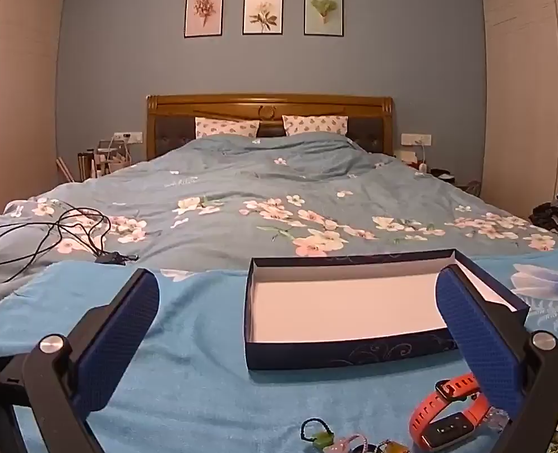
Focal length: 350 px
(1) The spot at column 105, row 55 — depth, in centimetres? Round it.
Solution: 225 centimetres.
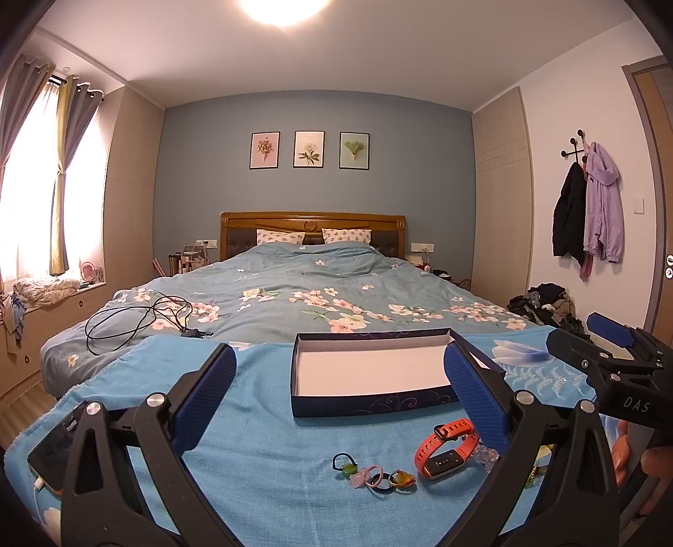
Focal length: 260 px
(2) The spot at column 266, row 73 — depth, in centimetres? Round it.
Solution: 188 centimetres.
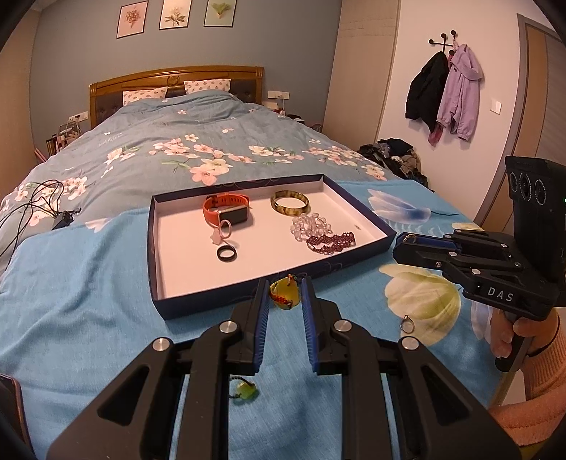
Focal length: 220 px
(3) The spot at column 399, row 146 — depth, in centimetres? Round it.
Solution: 152 centimetres.
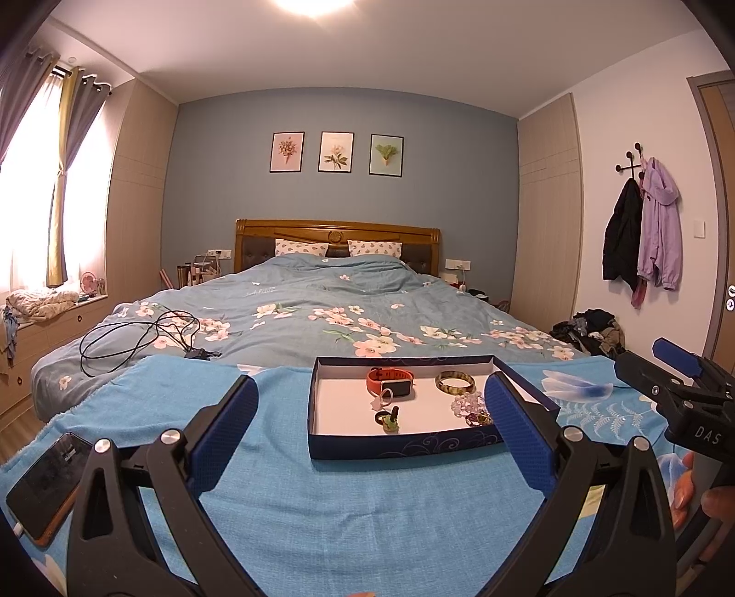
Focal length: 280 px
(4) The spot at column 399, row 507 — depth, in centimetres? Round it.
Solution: 19 centimetres.
